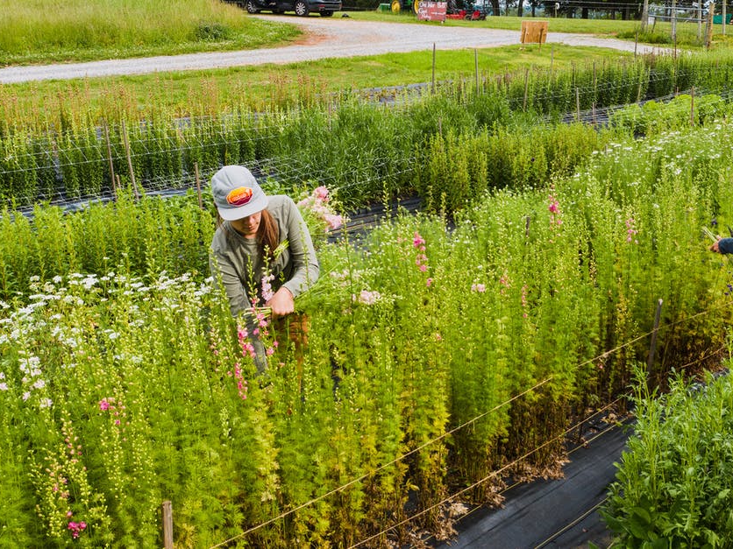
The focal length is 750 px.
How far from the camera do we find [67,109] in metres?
12.4

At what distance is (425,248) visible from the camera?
5.33 m

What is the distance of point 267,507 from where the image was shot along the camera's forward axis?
3.17m

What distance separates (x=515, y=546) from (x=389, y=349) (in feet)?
3.92

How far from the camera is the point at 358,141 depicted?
969 cm

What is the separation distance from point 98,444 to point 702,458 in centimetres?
232

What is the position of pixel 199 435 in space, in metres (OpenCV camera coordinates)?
(-0.63, 0.61, 2.89)

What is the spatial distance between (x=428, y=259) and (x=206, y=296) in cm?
159

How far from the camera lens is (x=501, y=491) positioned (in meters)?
4.00

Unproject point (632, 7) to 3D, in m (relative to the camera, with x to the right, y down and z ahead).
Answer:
(15.06, -15.14, 41.26)

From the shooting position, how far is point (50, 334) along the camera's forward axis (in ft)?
12.8

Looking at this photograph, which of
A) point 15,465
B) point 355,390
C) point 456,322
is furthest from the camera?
point 456,322

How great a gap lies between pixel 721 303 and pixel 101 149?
824 centimetres

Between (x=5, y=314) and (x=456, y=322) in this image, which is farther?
(x=5, y=314)

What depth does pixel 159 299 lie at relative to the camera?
178 inches

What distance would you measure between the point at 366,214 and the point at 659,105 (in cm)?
701

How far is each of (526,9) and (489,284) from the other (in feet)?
160

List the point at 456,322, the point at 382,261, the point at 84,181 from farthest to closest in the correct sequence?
1. the point at 84,181
2. the point at 382,261
3. the point at 456,322

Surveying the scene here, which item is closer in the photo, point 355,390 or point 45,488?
point 45,488

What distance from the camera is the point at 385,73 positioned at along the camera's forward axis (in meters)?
20.2

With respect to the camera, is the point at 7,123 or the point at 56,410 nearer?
the point at 56,410

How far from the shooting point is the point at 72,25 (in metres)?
22.1

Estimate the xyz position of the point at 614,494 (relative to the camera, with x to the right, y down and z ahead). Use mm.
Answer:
(1049, 932, 3093)
